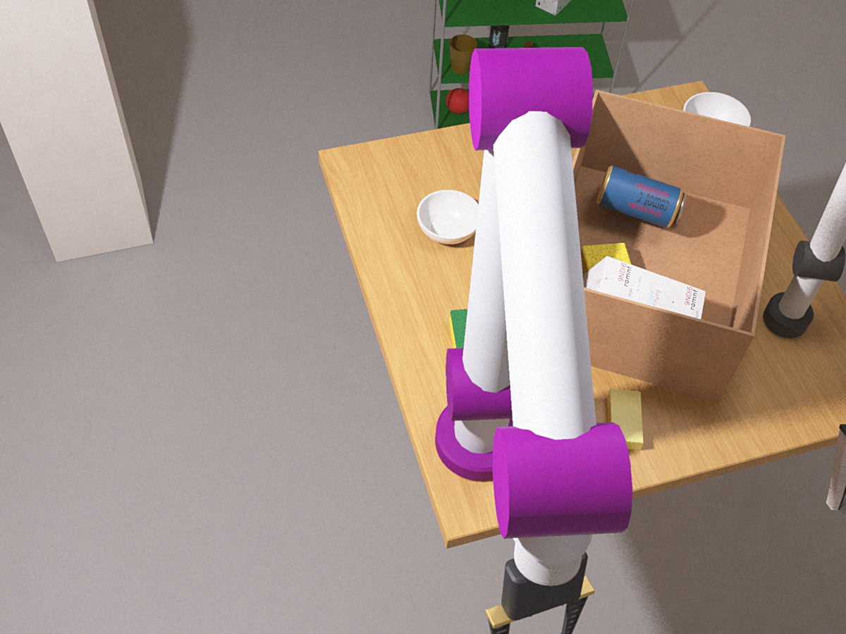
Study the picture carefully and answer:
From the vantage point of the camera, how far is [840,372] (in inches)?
60.29

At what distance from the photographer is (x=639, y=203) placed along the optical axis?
1.592 meters

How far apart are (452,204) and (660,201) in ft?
1.090

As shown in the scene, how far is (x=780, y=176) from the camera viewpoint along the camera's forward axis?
3.087 meters

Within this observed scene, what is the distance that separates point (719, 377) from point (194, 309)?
163.6 centimetres

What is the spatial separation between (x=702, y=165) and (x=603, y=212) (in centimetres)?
17.6

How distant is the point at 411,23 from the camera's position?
3.438m

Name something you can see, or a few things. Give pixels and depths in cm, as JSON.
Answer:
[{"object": "box", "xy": [627, 415], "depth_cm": 144.6}]

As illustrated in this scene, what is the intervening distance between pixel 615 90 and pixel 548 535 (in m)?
2.643

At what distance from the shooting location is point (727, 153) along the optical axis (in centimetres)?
163.7

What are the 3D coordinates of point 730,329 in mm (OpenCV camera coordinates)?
(409, 16, 1359)

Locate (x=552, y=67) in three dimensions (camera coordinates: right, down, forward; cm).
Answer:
(11.6, -22.5, 91.9)

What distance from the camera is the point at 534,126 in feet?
3.001

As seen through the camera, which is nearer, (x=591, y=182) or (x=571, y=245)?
(x=571, y=245)

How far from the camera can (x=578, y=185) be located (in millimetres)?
1730

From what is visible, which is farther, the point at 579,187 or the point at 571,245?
the point at 579,187

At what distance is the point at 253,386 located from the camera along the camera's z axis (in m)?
2.584

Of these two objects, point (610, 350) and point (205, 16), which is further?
point (205, 16)
